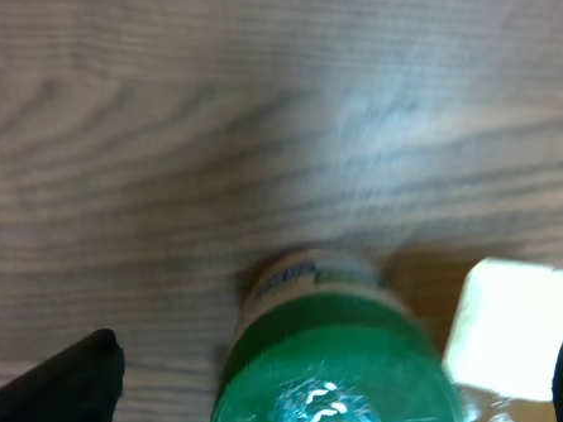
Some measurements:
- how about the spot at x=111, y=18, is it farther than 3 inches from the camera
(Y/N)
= Y
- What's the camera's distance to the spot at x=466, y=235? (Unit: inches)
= 6.9
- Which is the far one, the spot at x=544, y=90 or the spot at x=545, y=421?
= spot at x=544, y=90
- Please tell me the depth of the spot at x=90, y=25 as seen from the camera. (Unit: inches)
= 6.7
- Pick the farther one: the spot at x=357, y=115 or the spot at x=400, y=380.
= spot at x=357, y=115
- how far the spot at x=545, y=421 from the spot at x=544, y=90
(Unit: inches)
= 5.2
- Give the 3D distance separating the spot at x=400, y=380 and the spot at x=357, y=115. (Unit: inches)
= 4.3
